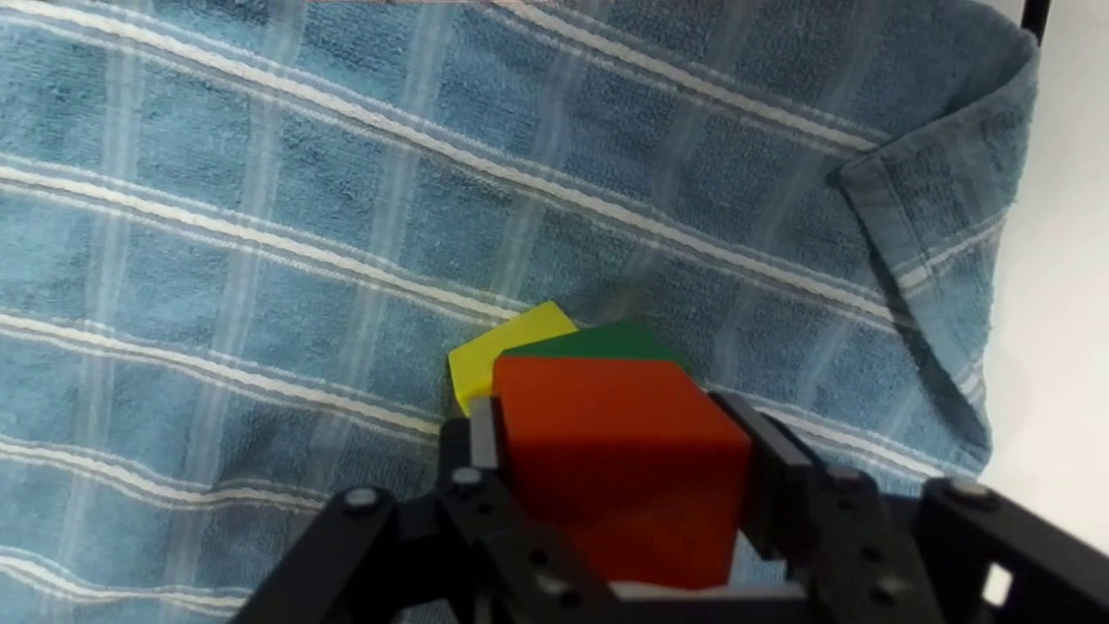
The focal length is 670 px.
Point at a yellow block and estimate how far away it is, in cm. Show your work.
Position in the image: (468, 367)
Edge pixels: (454, 387), (557, 306)
Size in the image = √((557 − 454)² + (387 − 306)²) = 131 px
Physical size ≈ 5.3 cm
Distance from the camera = focal length × physical size / size in the image = 670 × 5.3 / 131 = 27.1 cm
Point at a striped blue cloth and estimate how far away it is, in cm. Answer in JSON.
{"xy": [207, 203], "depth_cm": 25.3}
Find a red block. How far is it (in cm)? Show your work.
Position in the image: (626, 449)
Edge pixels: (511, 469), (745, 476)
Size in the image = √((745 − 511)² + (476 − 469)²) = 234 px
Physical size ≈ 4.8 cm
Distance from the camera = focal length × physical size / size in the image = 670 × 4.8 / 234 = 13.7 cm
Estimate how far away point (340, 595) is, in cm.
9.5
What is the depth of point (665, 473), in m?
0.138
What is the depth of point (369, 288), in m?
0.268
